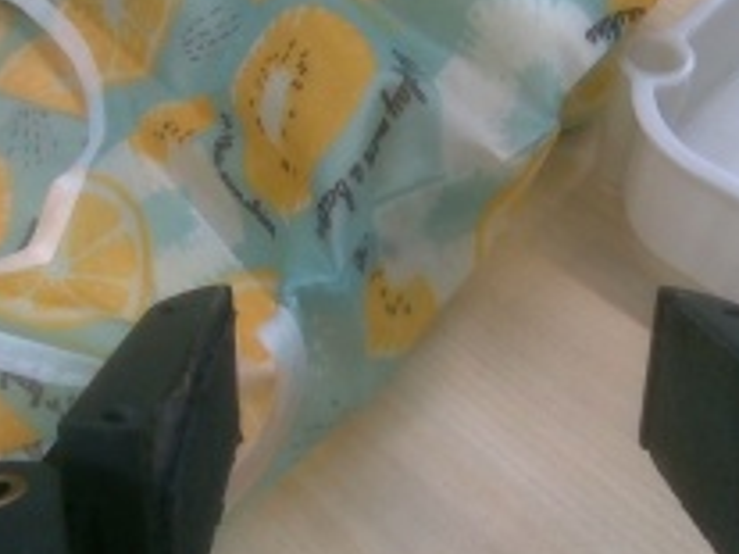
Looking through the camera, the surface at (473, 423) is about 166 millimetres away.
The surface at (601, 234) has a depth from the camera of 190 millimetres.
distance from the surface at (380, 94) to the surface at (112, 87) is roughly 91 millimetres
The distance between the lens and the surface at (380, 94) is 151 millimetres.
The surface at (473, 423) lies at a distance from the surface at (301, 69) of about 83 millimetres.
